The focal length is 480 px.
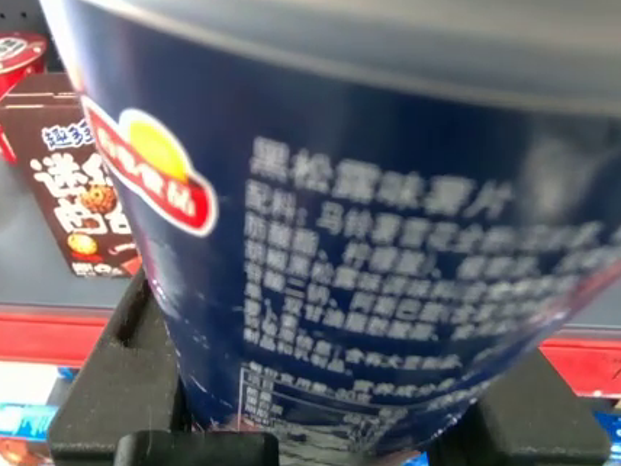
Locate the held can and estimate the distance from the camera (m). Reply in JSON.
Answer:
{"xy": [375, 225], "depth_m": 0.042}

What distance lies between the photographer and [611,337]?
0.338 meters

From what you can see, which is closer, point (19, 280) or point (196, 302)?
point (196, 302)

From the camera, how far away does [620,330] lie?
1.123 ft

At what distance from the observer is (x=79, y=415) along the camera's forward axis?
7.1cm

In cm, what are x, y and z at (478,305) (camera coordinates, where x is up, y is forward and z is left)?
(-0.7, 4.9, -1.6)

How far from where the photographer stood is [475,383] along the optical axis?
0.064m

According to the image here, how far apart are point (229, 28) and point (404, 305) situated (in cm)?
3.1

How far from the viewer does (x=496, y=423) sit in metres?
0.076

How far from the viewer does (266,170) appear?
0.040 m

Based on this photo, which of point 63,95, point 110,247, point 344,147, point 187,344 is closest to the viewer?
point 344,147

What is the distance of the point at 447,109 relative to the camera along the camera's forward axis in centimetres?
3.5

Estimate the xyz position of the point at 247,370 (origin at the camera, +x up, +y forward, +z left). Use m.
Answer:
(-0.019, 0.064, 0.009)

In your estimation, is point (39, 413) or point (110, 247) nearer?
point (110, 247)

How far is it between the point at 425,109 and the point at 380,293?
0.020 metres

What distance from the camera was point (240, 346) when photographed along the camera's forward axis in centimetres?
6.0

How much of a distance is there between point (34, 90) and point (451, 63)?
29.4cm
